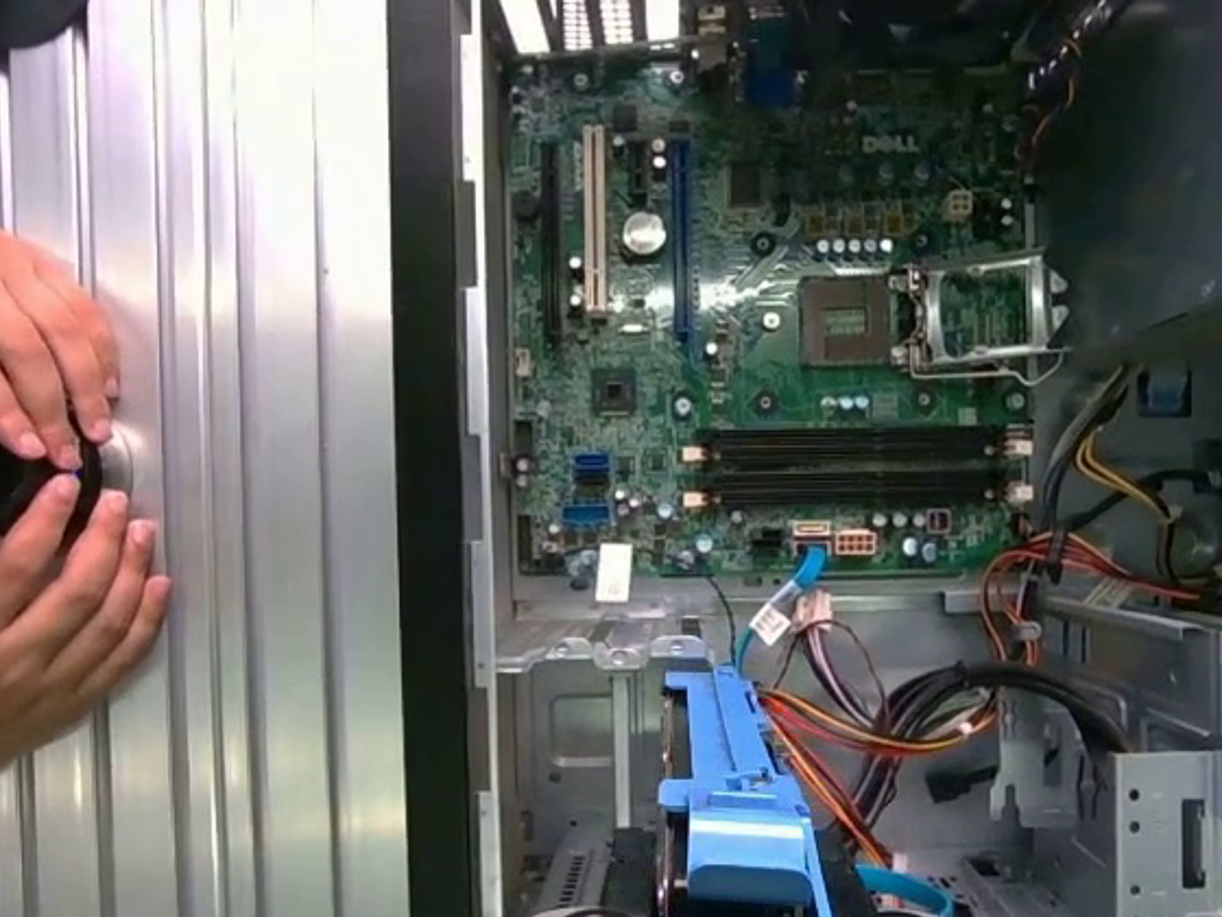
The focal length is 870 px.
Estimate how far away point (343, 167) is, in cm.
42.4
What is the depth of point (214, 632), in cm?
43.2
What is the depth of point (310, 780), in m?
0.431
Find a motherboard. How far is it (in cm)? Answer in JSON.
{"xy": [725, 405], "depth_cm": 40.7}
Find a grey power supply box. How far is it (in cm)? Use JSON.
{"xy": [1209, 162], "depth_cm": 27.7}
